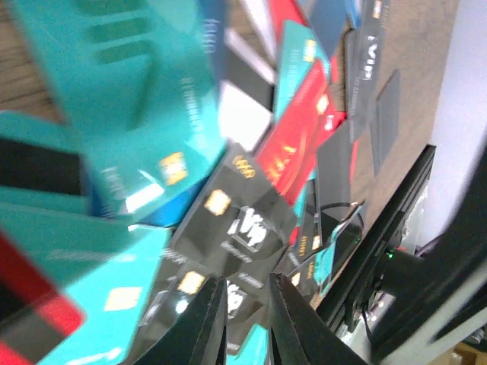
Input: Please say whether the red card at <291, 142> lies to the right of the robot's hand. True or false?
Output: true
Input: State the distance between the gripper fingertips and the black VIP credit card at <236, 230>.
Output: around 2.0 inches
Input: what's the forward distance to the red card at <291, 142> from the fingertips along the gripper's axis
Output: around 3.5 inches
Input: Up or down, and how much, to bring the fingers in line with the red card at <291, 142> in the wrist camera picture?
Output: 0.9 inches up
